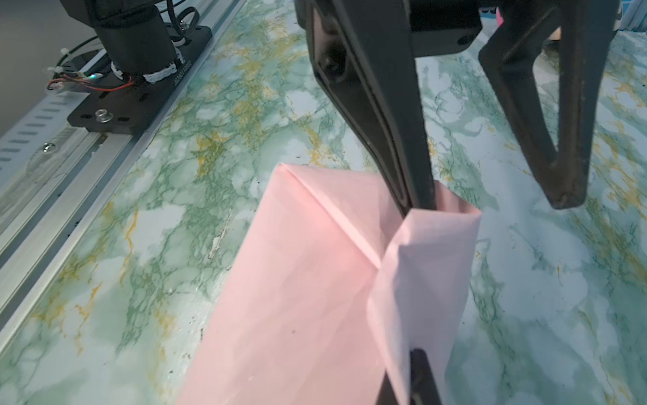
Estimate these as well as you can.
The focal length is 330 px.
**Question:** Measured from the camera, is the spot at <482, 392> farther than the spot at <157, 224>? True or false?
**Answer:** False

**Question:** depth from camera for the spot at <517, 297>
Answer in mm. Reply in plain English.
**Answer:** Roughly 247 mm.

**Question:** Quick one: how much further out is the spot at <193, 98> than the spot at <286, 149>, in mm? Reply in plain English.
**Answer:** Close to 60 mm.

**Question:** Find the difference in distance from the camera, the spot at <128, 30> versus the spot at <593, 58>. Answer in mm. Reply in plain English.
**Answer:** Just about 303 mm.

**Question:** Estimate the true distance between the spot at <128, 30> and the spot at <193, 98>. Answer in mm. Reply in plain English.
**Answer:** About 82 mm apart.

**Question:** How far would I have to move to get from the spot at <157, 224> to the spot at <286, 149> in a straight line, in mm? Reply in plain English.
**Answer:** Close to 128 mm.

